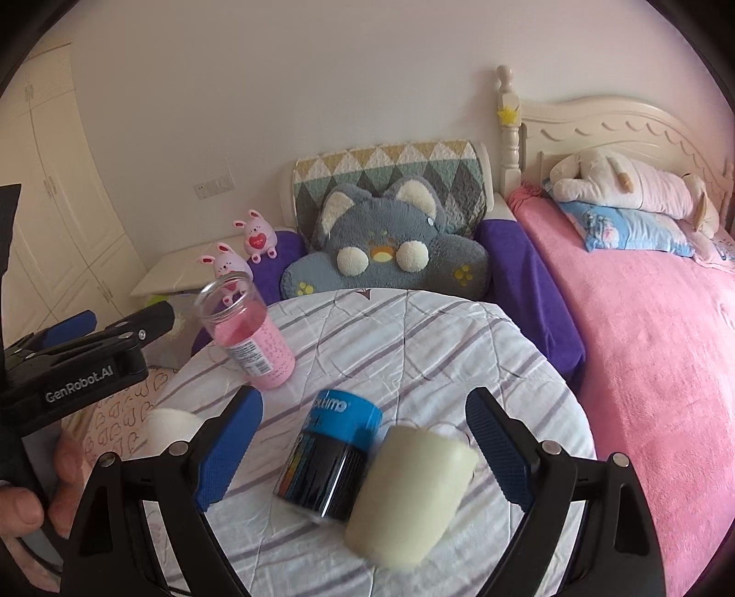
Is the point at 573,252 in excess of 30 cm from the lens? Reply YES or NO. YES
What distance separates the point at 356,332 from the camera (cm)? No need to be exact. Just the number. 37
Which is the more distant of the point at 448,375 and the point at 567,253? point at 567,253
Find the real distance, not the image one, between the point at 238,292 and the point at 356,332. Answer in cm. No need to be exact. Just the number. 16
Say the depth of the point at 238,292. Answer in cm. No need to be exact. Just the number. 27
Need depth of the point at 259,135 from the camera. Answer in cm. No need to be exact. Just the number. 98
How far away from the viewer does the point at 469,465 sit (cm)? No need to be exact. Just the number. 17
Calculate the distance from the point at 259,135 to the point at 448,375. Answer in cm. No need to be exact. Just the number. 121
